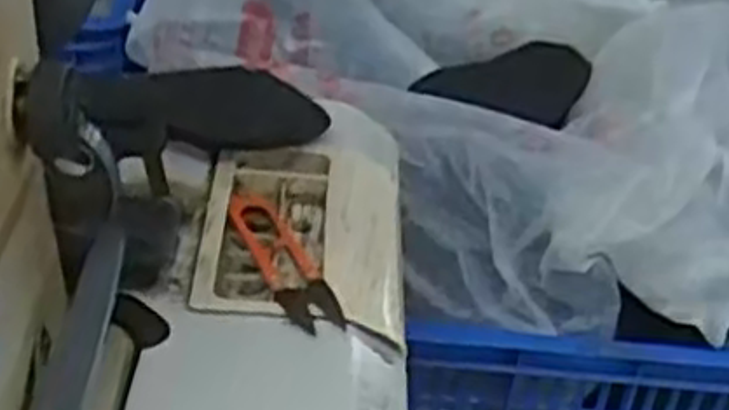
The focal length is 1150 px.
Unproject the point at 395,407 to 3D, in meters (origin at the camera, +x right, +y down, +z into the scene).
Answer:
(0.014, 0.090, 0.507)

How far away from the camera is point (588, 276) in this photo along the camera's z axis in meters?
0.741

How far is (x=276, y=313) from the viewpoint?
52.5cm

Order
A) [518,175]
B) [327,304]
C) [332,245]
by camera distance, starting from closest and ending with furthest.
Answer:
[327,304] → [332,245] → [518,175]

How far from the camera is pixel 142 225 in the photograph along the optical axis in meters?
0.563

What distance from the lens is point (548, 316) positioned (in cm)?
75.4

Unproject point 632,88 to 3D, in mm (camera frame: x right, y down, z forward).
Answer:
(208, -90, 895)

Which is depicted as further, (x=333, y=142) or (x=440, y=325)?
(x=440, y=325)

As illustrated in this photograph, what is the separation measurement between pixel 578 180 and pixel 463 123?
0.088m

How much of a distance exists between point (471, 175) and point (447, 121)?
0.042 m

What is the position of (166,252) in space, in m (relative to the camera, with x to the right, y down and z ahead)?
(-0.095, 0.023, 0.554)

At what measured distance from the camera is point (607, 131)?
2.483 feet

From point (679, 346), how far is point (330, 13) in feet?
1.236

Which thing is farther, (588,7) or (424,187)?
(588,7)

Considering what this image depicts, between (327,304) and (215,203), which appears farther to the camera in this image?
(215,203)

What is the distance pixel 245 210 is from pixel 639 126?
26.8cm

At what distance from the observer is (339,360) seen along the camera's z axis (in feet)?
1.677

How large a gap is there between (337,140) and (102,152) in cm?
16.7

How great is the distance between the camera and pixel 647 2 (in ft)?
2.908

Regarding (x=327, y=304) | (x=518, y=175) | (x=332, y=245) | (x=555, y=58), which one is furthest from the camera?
(x=555, y=58)

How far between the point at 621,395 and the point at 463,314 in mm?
128

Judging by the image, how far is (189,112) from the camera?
617 millimetres

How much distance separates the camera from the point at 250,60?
0.892m
